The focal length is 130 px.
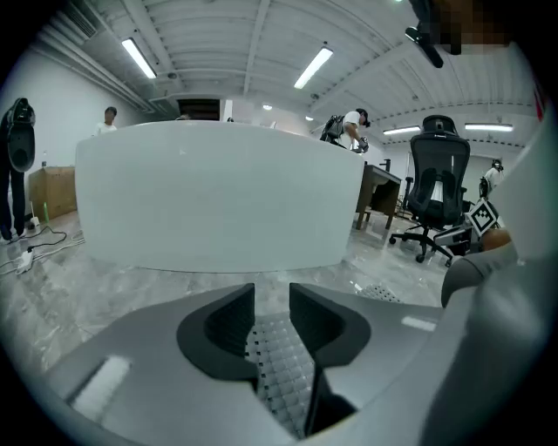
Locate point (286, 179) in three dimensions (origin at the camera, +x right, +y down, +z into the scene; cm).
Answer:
(3.5, -15.2, 46.9)

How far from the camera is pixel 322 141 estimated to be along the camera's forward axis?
461 mm

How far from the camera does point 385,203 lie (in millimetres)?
1697

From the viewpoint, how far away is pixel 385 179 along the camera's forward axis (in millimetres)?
1385

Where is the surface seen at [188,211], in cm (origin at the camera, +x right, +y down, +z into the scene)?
(-30.7, -3.5, 41.1)

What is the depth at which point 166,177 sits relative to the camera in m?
0.356

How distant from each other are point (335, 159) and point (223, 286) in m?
0.671

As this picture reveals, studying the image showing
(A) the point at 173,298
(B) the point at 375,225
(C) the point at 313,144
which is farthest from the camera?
(B) the point at 375,225

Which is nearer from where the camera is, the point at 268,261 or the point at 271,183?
the point at 271,183

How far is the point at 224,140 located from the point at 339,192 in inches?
19.68

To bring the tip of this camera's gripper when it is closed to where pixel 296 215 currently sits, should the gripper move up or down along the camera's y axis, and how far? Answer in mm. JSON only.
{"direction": "up", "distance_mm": 77}

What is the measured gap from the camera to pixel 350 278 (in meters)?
0.558

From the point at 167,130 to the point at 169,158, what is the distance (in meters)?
0.099

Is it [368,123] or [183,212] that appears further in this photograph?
[368,123]

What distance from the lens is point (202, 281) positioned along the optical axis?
0.444 metres

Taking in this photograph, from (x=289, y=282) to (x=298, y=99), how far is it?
447.5 centimetres

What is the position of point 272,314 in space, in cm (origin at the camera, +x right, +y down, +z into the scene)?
(-1.3, 28.7, 35.4)

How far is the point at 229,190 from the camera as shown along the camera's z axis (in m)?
0.429

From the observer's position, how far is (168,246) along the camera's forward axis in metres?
0.423

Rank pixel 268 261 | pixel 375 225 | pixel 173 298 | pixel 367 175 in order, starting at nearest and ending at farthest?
1. pixel 173 298
2. pixel 268 261
3. pixel 367 175
4. pixel 375 225

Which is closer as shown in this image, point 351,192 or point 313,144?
point 313,144

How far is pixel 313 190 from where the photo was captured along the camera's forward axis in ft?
1.672

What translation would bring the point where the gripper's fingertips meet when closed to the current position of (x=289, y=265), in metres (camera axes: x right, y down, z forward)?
(0.048, 0.150, 0.480)

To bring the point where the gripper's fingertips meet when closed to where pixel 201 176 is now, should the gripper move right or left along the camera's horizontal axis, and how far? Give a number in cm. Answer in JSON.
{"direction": "left", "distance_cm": 25.6}

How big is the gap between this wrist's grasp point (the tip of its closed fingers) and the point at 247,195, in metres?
0.385

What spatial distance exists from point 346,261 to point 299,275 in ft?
1.125

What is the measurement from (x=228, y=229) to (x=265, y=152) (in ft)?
0.995
